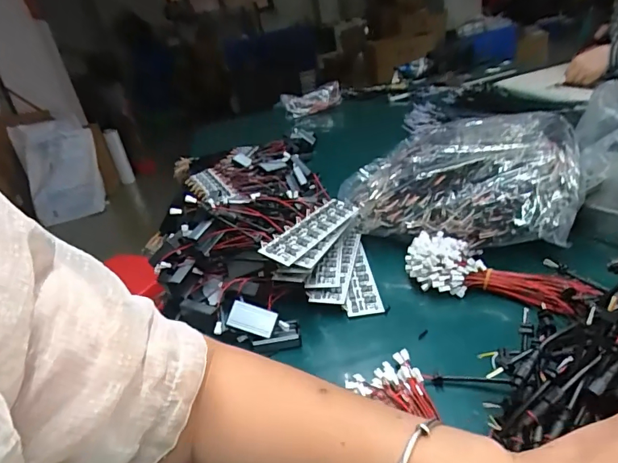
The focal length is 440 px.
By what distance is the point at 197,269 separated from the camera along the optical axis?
53.9cm

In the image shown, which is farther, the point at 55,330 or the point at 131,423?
the point at 131,423

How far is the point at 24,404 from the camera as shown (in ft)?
0.652

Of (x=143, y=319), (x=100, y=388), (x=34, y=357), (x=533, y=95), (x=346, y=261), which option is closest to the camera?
(x=34, y=357)

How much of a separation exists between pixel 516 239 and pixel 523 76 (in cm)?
94.7

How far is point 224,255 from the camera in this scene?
522mm

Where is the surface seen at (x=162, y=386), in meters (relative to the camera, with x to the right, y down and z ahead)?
(-0.086, 0.090, 0.256)

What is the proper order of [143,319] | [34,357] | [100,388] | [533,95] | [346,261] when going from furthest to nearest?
[533,95]
[346,261]
[143,319]
[100,388]
[34,357]

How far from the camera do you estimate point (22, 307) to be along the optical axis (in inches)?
7.05

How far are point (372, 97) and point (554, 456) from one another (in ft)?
4.310

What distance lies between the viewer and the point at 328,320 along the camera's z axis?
489mm

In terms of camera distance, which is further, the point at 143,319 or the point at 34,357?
the point at 143,319

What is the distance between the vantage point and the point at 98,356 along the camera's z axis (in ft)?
0.751

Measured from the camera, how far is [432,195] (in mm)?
567

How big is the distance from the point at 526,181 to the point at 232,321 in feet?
1.203

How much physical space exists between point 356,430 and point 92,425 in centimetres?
13.9

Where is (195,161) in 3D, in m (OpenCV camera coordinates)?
(-0.292, -0.179, 1.126)

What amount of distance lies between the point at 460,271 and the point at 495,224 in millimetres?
78

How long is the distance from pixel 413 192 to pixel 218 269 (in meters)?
0.277

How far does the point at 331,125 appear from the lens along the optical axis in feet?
4.906

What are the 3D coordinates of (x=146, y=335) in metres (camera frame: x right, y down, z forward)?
(-0.092, 0.059, 0.247)

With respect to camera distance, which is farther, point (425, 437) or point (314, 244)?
point (314, 244)

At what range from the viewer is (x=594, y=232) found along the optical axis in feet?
1.748
